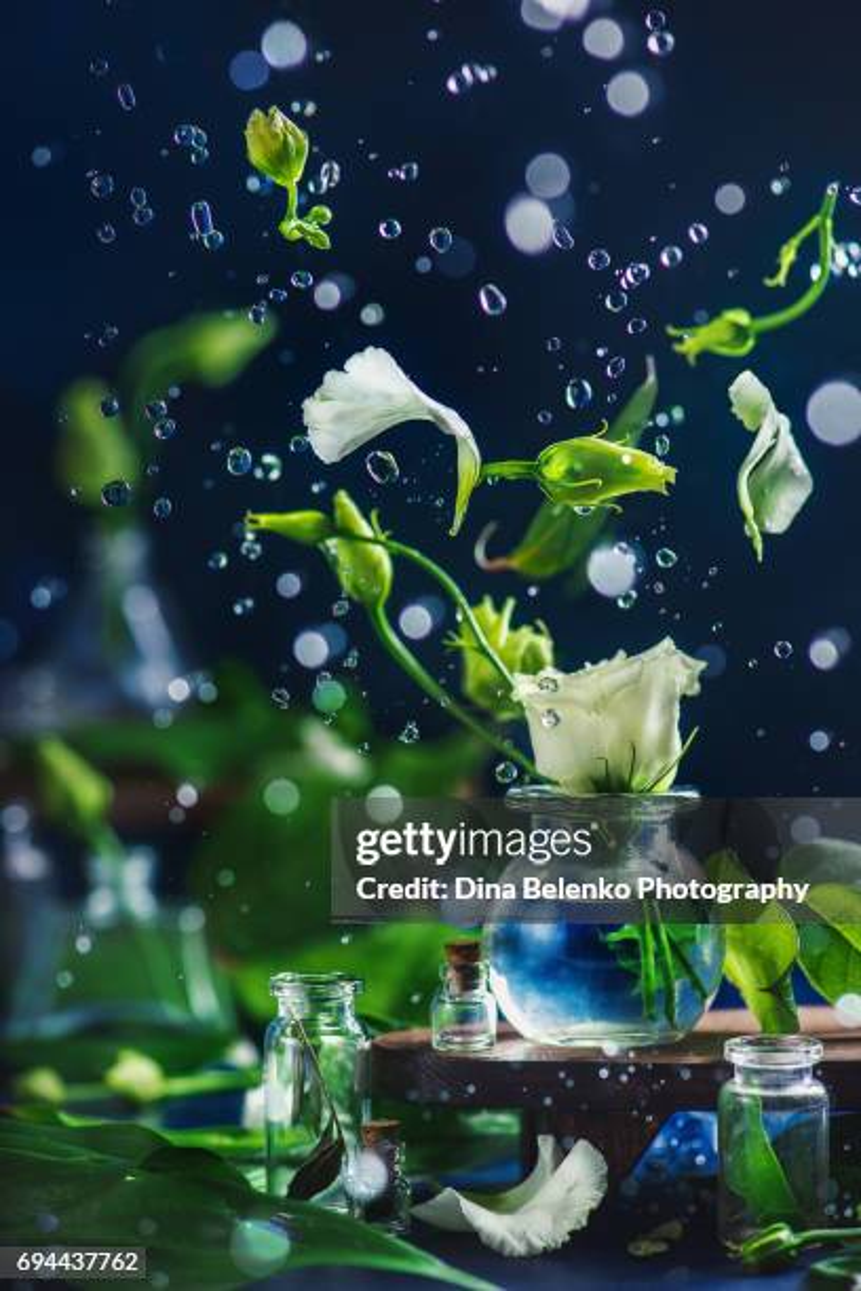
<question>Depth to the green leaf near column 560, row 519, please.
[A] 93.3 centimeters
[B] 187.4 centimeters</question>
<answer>A</answer>
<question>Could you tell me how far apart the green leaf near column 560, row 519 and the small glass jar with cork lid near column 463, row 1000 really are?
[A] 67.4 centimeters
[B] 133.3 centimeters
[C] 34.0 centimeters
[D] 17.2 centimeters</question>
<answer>D</answer>
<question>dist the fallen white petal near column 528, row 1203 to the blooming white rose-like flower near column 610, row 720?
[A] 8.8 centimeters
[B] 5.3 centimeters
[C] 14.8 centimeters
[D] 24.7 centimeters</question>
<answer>C</answer>
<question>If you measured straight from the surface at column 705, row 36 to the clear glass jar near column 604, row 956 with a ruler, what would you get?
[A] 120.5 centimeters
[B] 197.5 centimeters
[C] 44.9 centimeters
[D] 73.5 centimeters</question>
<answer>C</answer>
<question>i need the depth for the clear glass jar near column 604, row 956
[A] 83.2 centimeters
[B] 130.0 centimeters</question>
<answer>A</answer>
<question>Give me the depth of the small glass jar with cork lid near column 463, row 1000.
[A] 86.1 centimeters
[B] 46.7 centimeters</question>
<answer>A</answer>
